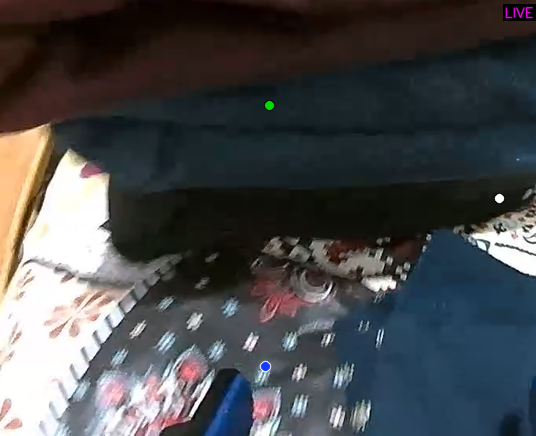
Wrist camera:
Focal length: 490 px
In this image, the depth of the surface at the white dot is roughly 20.2 cm.
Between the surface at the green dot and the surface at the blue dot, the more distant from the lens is the surface at the blue dot.
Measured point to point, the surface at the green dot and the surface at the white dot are 11.5 cm apart.
